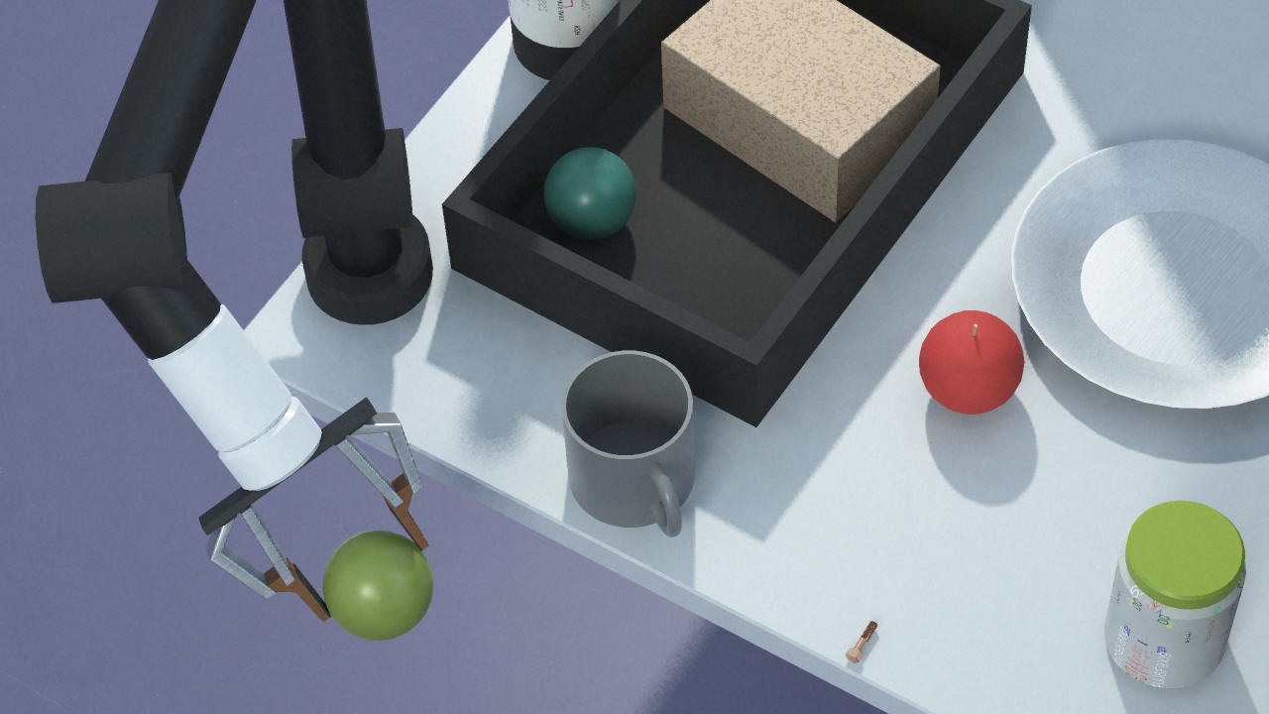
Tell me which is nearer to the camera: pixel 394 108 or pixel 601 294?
pixel 601 294

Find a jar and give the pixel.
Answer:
[1175, 594]

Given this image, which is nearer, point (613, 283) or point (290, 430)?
point (290, 430)

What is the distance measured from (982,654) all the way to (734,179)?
1.401 ft

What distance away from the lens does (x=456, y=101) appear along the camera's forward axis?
6.902 feet

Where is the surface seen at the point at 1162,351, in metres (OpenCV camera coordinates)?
(0.369, -0.004, 1.944)

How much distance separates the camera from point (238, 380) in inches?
64.24

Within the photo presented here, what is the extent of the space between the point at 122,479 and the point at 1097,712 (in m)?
1.292

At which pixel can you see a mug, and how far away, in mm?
[630,422], 1925 mm

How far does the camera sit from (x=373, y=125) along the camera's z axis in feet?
6.151

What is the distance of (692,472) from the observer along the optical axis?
6.179 feet

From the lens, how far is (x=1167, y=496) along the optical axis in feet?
6.170

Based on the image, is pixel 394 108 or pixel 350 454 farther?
pixel 394 108

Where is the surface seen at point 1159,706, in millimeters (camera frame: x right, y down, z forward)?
(337, 225, 1790)

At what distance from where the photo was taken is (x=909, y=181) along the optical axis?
1.975 m

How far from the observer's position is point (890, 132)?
78.94 inches

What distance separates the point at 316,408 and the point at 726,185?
1.125 ft

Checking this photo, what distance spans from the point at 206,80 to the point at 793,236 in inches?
20.89

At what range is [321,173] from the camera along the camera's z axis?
1.889 metres
